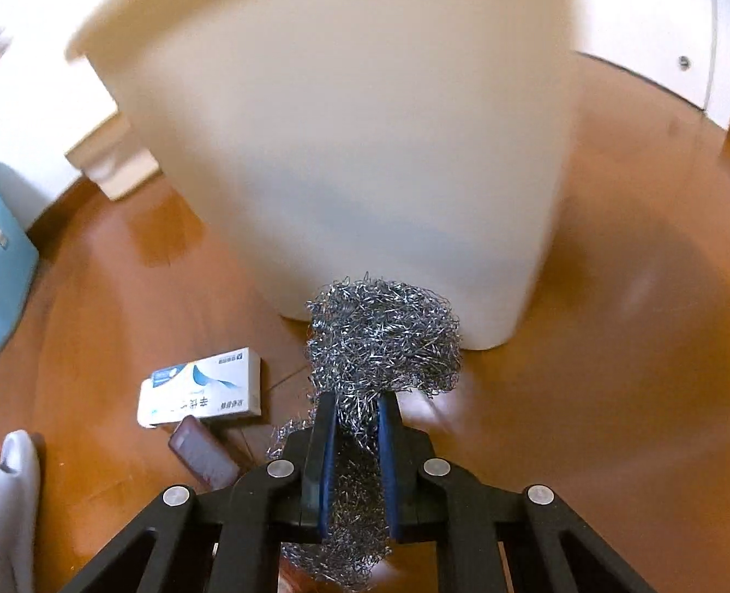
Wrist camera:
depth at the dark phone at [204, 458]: 19.3 cm
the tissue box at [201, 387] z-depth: 22.9 cm
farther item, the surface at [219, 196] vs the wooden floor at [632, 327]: the wooden floor at [632, 327]
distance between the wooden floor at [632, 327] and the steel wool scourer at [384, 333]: 21.6 cm
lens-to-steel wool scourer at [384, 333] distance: 12.8 cm
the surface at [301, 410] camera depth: 22.9 cm
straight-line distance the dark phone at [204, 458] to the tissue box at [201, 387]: 5.7 cm
